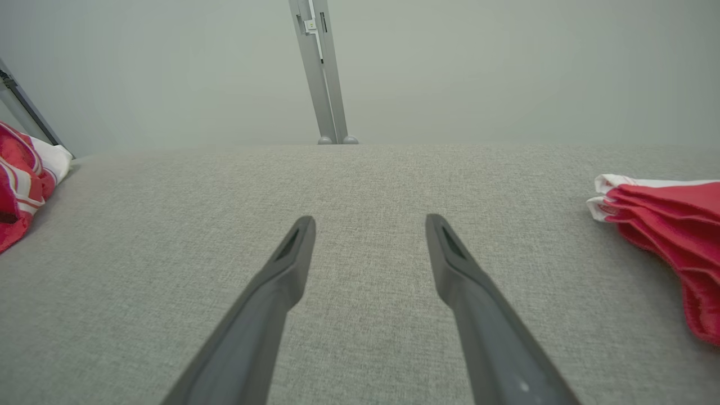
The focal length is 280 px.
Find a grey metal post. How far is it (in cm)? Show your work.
Pixel: (316, 68)
Edges: (305, 75), (337, 69)
Size in the image = √((337 - 305)² + (75 - 69)²) = 33 px
True size ≈ 7.5 cm
Depth = focal length × true size / size in the image = 280 × 7.5 / 33 = 63.6 cm
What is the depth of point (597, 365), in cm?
12.7
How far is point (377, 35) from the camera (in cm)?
54.7
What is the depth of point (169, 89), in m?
0.73
